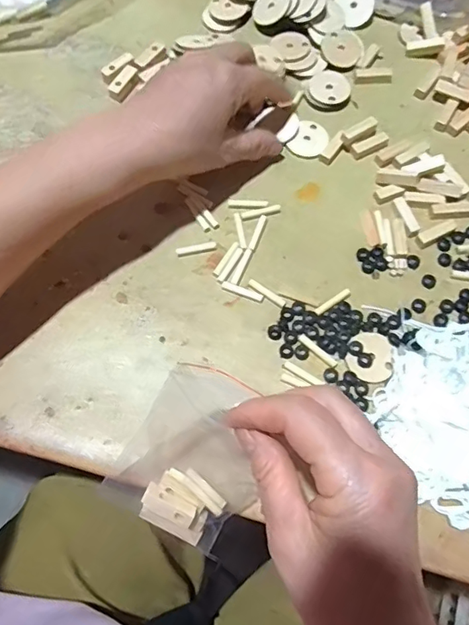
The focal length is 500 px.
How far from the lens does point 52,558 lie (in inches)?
15.04

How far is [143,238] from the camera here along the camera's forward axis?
0.379 m

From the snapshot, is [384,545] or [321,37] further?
[321,37]

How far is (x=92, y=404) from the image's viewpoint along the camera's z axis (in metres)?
0.323

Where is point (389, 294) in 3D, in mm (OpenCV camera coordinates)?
(110, -13, 358)

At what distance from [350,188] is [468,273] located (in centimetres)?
10.7

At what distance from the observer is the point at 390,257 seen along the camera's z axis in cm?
36.6

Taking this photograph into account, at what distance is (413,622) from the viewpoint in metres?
0.198

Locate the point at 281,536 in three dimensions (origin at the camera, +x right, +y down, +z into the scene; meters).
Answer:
(0.020, 0.097, 0.214)

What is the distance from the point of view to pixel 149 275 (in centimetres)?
36.4

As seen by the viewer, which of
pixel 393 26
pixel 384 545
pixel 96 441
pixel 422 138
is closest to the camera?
pixel 384 545

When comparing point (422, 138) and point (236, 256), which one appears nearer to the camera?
point (236, 256)

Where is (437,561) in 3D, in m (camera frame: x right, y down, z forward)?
(0.121, 0.148, 0.295)

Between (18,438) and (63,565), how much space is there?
0.445 feet

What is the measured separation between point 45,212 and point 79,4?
278 mm

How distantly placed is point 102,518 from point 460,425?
10.74 inches

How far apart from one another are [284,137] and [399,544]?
31.1cm

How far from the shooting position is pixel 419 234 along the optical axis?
0.372m

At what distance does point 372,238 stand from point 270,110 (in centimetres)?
13.8

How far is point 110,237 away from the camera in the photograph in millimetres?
373

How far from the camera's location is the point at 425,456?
303 mm

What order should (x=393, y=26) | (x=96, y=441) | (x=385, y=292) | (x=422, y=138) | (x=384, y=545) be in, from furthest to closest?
(x=393, y=26), (x=422, y=138), (x=385, y=292), (x=96, y=441), (x=384, y=545)

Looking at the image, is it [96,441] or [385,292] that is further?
[385,292]
